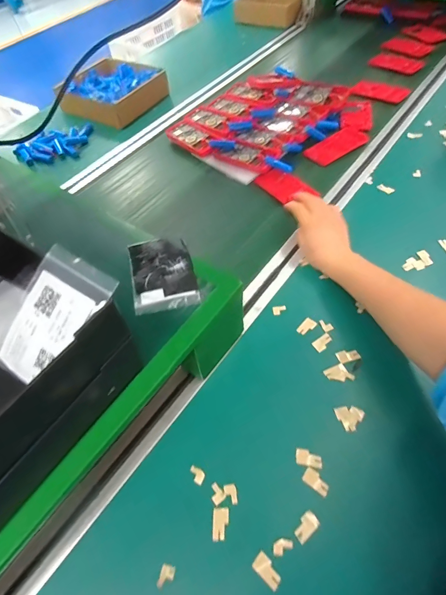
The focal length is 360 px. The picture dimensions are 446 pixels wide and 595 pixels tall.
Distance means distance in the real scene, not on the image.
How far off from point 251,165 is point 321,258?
26.5 cm

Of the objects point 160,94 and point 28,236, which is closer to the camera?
point 28,236

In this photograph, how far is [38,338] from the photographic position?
0.269 meters

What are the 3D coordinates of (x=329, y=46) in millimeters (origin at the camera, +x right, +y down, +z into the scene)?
(297, -703, 1020)

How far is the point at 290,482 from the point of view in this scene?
441 millimetres

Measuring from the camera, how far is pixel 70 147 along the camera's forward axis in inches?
30.19

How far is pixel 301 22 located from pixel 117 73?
585 millimetres

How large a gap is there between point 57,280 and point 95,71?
0.848 meters

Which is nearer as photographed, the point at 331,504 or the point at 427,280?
the point at 331,504

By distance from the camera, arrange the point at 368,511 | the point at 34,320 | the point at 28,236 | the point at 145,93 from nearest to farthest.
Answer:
1. the point at 34,320
2. the point at 28,236
3. the point at 368,511
4. the point at 145,93

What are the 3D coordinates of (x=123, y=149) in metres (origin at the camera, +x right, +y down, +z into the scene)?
(-0.211, -0.312, 0.758)

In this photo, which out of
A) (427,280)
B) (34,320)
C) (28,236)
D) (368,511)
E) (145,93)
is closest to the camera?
(34,320)

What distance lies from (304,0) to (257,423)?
1193 millimetres

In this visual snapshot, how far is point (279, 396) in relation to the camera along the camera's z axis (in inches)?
18.73

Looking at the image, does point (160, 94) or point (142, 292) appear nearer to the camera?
point (142, 292)

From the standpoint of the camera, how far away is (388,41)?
3.269ft

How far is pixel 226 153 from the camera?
2.294 ft

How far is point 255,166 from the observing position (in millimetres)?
675

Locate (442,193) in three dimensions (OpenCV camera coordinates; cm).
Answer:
(37.8, -17.9, 62.7)

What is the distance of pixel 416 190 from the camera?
63.9 centimetres

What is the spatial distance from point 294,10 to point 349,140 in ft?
2.105

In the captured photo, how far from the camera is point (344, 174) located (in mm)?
664

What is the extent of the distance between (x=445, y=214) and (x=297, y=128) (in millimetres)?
325
